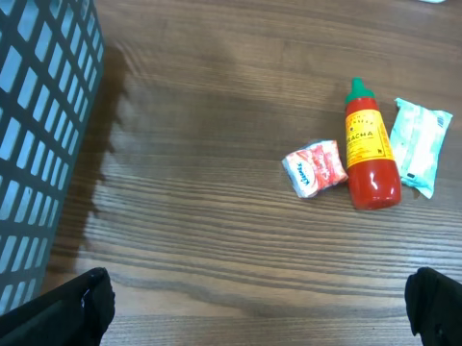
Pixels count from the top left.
Query: Which side edge of the frame is the bottle seen at x=372, y=164 farthest from: left or right?
Result: left
Query: To get rid of the package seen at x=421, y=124 with a single half-width crop, which side should I cut away, left or right?
Result: right
Query: If I push the package from its right side, will it move away from the centre or toward the centre of the photo?
Result: toward the centre
